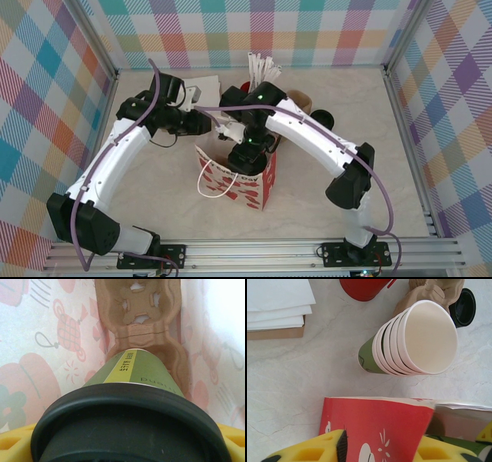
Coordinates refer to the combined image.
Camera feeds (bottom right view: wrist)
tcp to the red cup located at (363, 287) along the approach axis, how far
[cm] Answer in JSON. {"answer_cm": 26.9}
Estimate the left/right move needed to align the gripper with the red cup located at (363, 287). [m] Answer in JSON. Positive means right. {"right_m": -0.011}
